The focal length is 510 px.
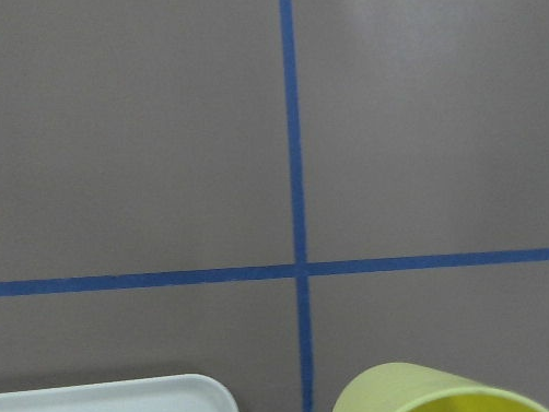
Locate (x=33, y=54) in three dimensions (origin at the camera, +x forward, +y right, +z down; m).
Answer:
(0.392, -0.179, -0.113)

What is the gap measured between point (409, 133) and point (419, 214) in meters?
0.07

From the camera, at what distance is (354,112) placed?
0.41 m

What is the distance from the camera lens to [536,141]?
1.395ft

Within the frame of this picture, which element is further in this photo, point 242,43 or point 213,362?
point 242,43

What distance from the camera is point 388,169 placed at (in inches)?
15.92

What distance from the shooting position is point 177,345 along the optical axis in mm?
357

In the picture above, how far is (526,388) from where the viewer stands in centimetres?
37.8

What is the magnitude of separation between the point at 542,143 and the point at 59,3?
1.332 feet

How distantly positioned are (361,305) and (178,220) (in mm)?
150

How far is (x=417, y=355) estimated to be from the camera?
37.4cm

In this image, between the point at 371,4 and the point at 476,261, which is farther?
the point at 371,4

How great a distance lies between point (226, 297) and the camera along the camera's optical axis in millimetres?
368

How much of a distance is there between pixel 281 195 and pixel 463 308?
167 millimetres

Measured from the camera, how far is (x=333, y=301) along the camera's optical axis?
0.38 m

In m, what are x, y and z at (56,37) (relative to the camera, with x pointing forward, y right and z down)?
(0.397, -0.164, -0.127)

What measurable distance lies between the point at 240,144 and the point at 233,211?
0.05m

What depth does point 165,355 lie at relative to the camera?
35.4 centimetres

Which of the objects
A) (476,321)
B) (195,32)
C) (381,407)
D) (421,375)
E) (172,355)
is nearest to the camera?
(381,407)

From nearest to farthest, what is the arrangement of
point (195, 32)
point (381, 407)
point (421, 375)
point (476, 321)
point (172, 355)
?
point (381, 407)
point (421, 375)
point (172, 355)
point (476, 321)
point (195, 32)

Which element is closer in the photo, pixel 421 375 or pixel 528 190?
pixel 421 375

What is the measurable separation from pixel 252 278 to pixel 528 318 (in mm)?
222

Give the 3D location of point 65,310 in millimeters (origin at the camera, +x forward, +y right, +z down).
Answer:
(354, -144, 72)
